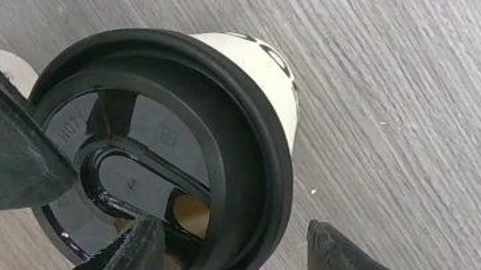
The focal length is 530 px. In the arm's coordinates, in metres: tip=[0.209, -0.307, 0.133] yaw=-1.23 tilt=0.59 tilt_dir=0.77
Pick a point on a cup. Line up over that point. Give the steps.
Cup: pixel (172, 124)
Spot straight below the gripper: (234, 230)
Offset right in the image ≈ -0.015 m
Offset up in the image ≈ 0.031 m
Image right, in the arm's axes = (cos(yaw), sin(yaw)) = (cos(-1.23), sin(-1.23)) = (0.334, -0.942)
Image up, in the arm's axes = (-sin(yaw), cos(yaw)) = (0.942, 0.334)
Move = offset right × image right + offset up × image up = -0.015 × (0.334, -0.942) + 0.031 × (0.942, 0.334) = (0.024, 0.024) m
New position = tip + move = (0.209, -0.307) + (0.024, 0.024) = (0.233, -0.283) m
Length of the move = √(0.024² + 0.024²) = 0.034 m
Lined up before moving (within 0.02 m)? 0.034 ≥ 0.02, so no
